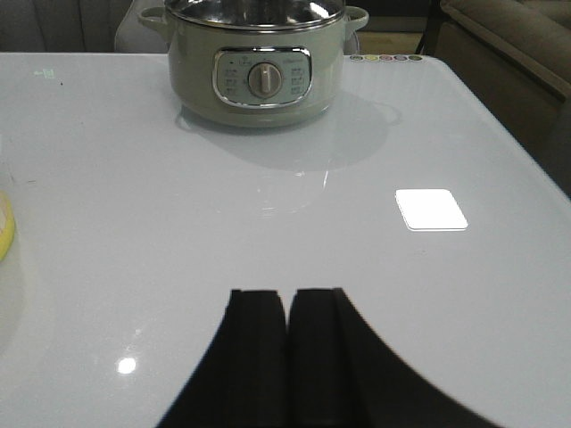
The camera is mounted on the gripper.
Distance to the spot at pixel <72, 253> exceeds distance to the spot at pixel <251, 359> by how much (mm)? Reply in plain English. by 327 millimetres
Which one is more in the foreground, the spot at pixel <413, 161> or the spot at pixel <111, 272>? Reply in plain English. The spot at pixel <111, 272> is nearer the lens.
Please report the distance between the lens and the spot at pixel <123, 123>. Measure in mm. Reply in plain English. About 611 millimetres from the camera.
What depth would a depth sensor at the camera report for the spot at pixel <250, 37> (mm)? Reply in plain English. Approximately 506 millimetres.
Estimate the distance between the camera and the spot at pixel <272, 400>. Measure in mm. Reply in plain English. It's roughly 79 millimetres from the lens.
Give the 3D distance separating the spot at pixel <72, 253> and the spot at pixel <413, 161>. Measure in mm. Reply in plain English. About 404 millimetres apart.
